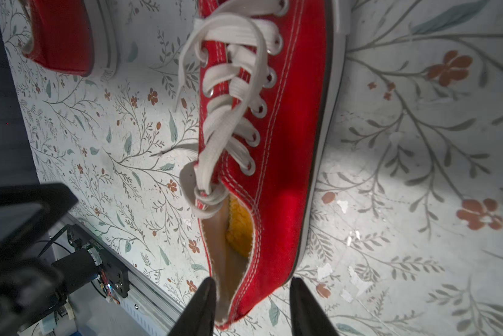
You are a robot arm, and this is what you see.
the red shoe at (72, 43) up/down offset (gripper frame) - 0.105 m up
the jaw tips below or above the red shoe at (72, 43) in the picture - below
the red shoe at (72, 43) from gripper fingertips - 0.270 m
